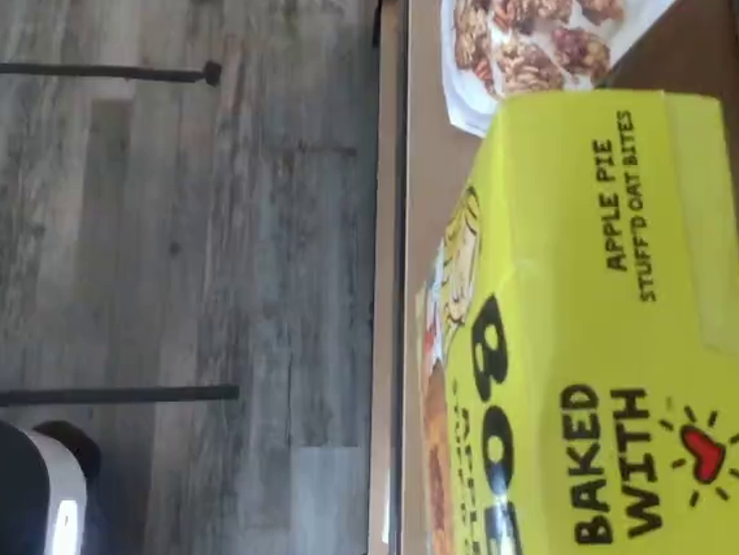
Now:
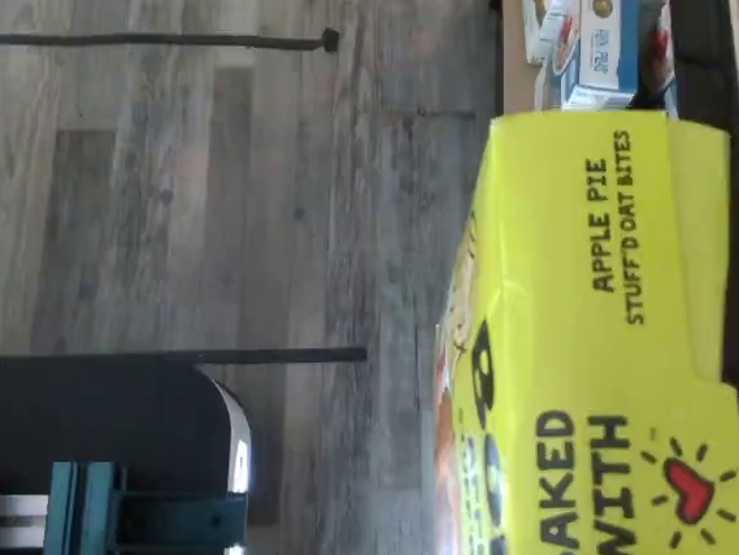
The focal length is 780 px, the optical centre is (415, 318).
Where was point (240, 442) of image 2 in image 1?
[65, 500]
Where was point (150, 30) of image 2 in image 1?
[28, 60]
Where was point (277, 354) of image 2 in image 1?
[147, 392]
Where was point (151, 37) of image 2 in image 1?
[29, 67]
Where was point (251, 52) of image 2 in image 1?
[130, 84]
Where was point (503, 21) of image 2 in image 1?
[381, 60]
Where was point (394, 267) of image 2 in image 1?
[269, 303]
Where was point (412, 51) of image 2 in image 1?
[295, 85]
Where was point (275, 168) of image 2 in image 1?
[152, 202]
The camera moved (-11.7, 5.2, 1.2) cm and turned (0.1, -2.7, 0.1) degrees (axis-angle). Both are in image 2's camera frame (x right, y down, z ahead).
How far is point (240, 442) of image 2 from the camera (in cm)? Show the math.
In image 1: (65, 500)
Lens distortion: small
With the camera's turn undone = (65, 500) rotated by (-0.1, 2.7, -0.1) degrees = (108, 498)
Parallax in x = 108 − 240 = -132 px
Pixels from centre = 108 − 415 = -307 px
Depth = (focal length × move right − pixels from centre × move ahead) / parallax = (780 × (-11.7) − (-307) × 1.2) / (-132) = (-9126 − (-368.4)) / (-132) = -8757.6 / (-132) = 66.3 cm
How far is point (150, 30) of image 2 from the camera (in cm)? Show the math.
In image 1: (28, 60)
Lens distortion: small
With the camera's turn undone = (28, 60) rotated by (-0.1, 2.7, -0.1) degrees = (73, 68)
Parallax in x = 73 − 150 = -77 px
Pixels from centre = 73 − 415 = -342 px
Depth = (focal length × move right − pixels from centre × move ahead) / parallax = (780 × (-11.7) − (-342) × 1.2) / (-77) = (-9126 − (-410.4)) / (-77) = -8715.6 / (-77) = 113.2 cm
